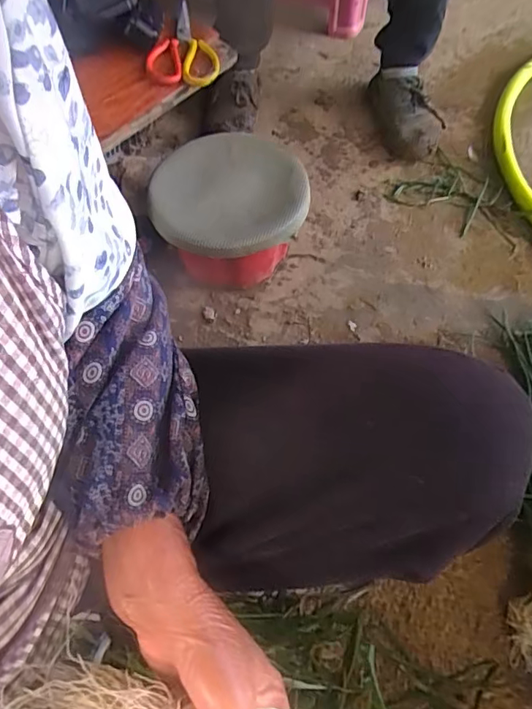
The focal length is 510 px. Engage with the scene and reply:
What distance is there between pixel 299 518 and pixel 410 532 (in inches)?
2.35

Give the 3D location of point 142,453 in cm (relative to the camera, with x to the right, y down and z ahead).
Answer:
(-7.2, 5.7, 29.3)

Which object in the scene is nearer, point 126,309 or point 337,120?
point 126,309

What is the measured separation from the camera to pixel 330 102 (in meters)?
1.08

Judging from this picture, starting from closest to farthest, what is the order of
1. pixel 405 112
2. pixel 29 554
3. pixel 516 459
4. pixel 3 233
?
pixel 3 233
pixel 516 459
pixel 29 554
pixel 405 112

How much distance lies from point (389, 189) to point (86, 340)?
801mm

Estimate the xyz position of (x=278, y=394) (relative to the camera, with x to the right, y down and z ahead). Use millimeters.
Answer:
(7, 24, 308)

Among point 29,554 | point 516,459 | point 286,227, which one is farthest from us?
point 286,227

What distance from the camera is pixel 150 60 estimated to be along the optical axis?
2.246 ft

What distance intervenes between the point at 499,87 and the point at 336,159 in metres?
0.43

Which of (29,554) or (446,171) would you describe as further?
(446,171)

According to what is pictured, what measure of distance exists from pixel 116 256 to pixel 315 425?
14.7 cm

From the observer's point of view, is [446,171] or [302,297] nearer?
[302,297]

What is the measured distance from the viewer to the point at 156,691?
288 mm

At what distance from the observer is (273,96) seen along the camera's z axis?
111.8cm

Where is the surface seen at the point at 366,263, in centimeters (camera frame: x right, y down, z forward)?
(17.0, -15.7, 88.4)

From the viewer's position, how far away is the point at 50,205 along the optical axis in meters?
0.20

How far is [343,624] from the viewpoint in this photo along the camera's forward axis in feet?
1.97

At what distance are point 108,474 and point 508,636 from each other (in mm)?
547

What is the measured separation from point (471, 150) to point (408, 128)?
0.483 ft

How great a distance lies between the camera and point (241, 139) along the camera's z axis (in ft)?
2.62

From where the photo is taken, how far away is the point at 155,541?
297mm

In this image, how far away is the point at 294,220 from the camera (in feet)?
2.36
